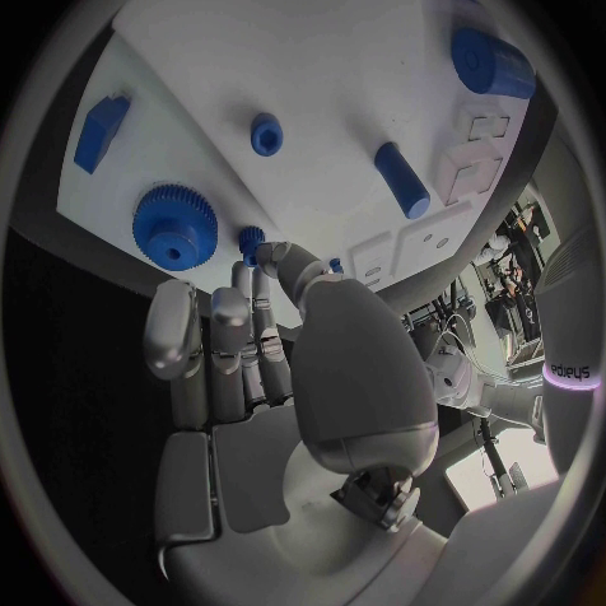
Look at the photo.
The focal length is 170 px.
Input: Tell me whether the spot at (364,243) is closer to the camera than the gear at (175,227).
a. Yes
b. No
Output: b
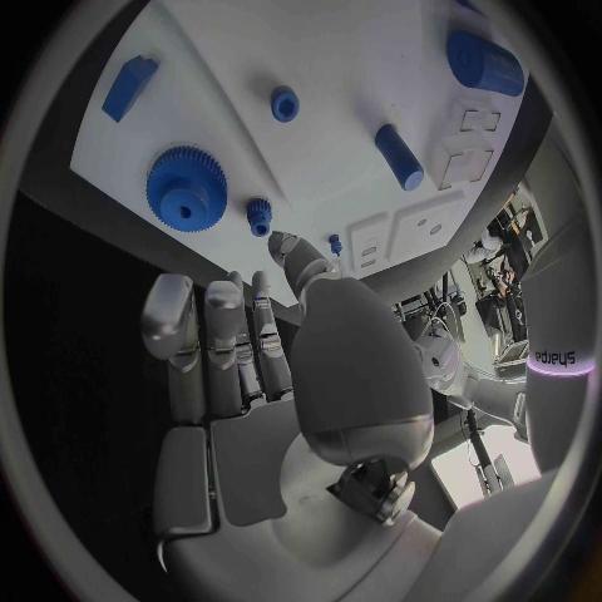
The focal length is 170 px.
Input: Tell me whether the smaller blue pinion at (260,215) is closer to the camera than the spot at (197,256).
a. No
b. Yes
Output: b
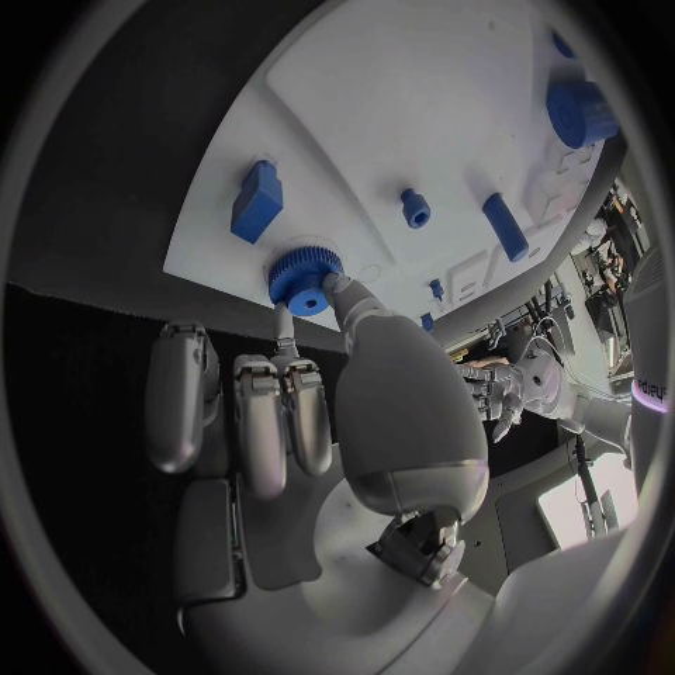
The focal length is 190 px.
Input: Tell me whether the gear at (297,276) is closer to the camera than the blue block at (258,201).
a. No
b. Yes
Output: a
